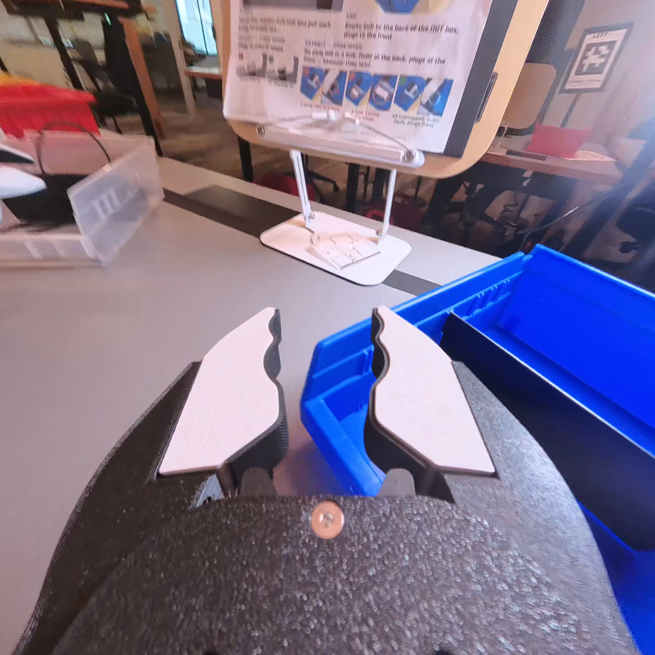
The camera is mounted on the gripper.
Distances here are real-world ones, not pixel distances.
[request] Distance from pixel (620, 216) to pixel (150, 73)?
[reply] 645 cm.
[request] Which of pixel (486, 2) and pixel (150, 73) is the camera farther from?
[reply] Pixel (150, 73).
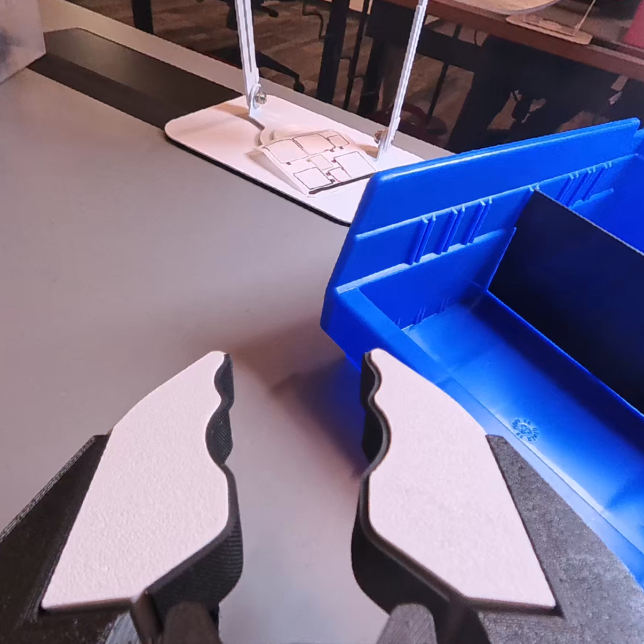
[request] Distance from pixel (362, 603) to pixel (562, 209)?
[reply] 24 cm.
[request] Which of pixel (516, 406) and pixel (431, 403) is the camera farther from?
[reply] Pixel (516, 406).
